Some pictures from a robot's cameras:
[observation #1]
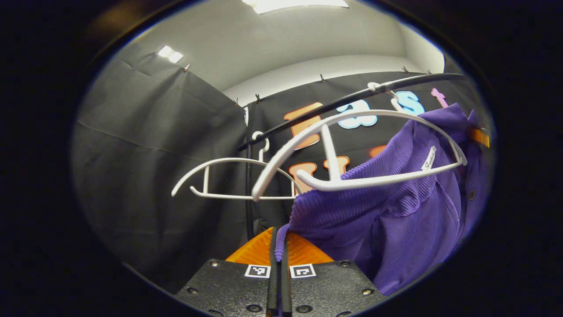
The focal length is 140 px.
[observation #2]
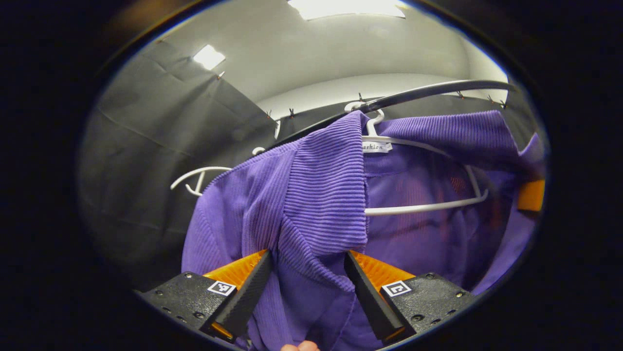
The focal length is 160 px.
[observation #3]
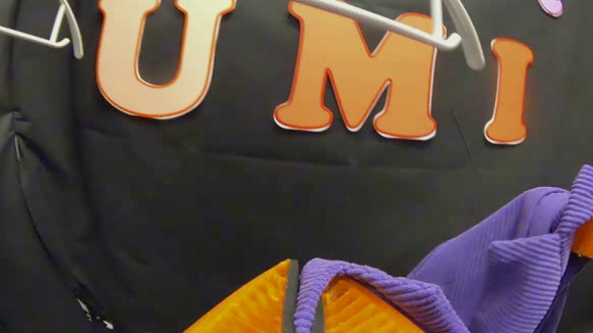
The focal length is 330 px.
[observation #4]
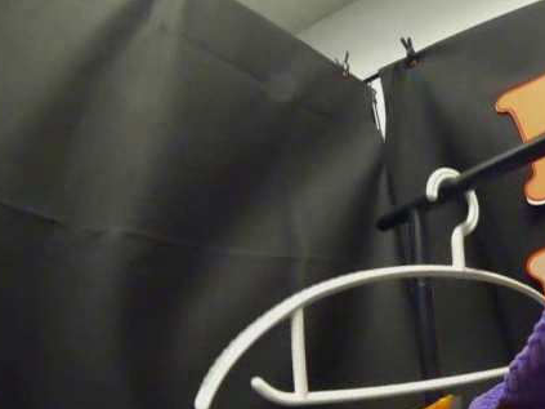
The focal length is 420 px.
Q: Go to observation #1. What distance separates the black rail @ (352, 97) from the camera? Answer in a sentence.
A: The photo places the black rail @ (352, 97) at a depth of 0.212 metres.
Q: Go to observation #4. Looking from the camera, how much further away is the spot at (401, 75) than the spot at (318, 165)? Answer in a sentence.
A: The offset in depth of the spot at (401, 75) relative to the spot at (318, 165) is 0.161 metres.
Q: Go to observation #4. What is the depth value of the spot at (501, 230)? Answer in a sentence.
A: The spot at (501, 230) appears at a camera distance of 0.675 metres.
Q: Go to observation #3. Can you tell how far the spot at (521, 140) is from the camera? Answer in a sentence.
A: The camera sees the spot at (521, 140) at a depth of 0.699 metres.
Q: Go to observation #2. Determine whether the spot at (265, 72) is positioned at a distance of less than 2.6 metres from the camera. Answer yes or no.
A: yes
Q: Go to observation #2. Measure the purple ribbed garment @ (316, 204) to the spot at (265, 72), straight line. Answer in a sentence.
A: distance from the purple ribbed garment @ (316, 204) to the spot at (265, 72) is roughly 1.894 metres
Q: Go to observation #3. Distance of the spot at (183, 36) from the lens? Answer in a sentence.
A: The camera is separated from the spot at (183, 36) by 0.594 metres.
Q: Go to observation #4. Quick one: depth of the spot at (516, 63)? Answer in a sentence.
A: From the lens, the spot at (516, 63) is about 0.723 metres away.
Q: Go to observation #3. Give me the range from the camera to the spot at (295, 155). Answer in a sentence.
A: Along the camera's viewing axis, the spot at (295, 155) is 0.663 metres out.
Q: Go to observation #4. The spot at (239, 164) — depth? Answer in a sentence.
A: In camera coordinates, the spot at (239, 164) has a depth of 0.700 metres.
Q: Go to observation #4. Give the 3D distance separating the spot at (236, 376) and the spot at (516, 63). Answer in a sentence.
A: The distance from the spot at (236, 376) to the spot at (516, 63) is 0.863 metres.
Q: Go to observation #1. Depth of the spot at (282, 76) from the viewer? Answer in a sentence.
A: Measured from the camera, the spot at (282, 76) is 1.387 metres away.
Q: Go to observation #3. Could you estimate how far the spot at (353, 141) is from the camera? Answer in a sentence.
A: The spot at (353, 141) sits 0.663 metres from the camera.
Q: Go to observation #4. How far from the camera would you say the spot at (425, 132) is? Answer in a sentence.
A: The distance between the camera and the spot at (425, 132) comes out to 0.868 metres.
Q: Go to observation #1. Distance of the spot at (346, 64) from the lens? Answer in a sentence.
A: From the lens, the spot at (346, 64) is about 1.159 metres away.
